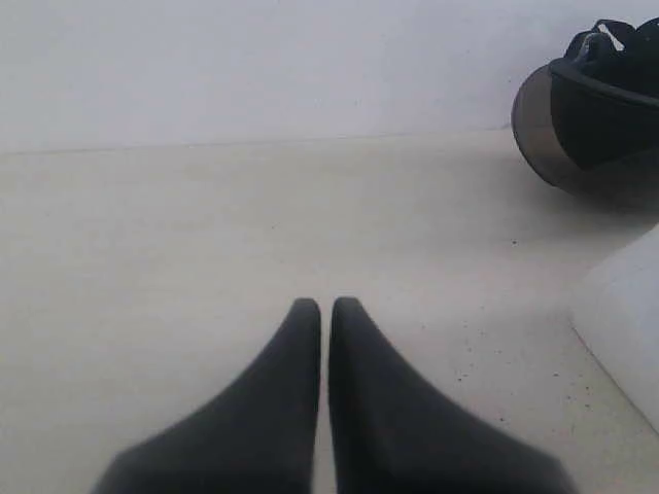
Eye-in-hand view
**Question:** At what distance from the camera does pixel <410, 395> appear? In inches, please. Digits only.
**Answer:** 2.9

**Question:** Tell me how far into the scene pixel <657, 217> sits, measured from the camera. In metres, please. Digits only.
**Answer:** 0.466

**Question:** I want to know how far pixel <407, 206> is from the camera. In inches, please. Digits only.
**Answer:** 20.1

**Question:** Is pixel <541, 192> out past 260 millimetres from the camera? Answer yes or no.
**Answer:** yes

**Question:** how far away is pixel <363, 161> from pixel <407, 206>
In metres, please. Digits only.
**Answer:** 0.114

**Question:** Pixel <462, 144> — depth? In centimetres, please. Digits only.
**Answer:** 63.7

